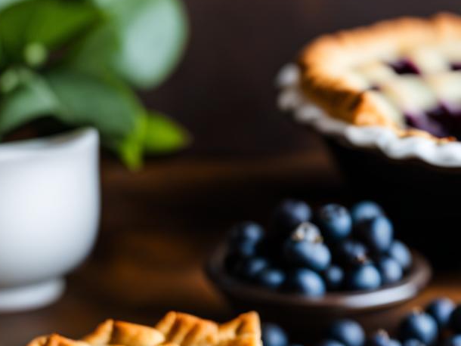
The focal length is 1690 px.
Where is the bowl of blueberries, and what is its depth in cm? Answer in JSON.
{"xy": [318, 265], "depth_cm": 69.7}
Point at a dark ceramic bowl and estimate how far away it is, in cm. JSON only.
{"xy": [323, 306], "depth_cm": 68.3}
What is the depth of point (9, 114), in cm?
72.5
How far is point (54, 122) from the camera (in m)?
0.780
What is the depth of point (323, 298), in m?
0.686
